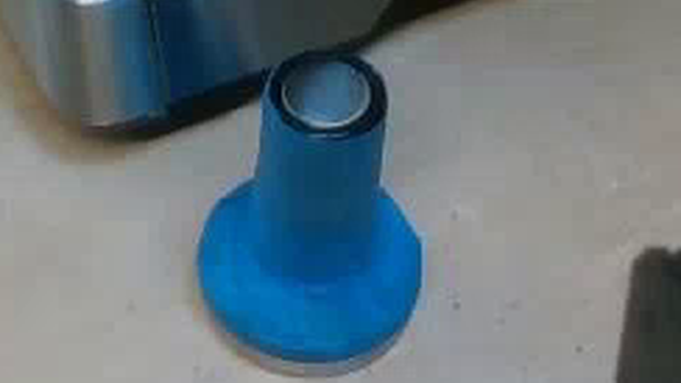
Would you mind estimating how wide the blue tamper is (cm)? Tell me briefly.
Approximately 4.4 cm.
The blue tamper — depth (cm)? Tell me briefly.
I'd say 35.4 cm.
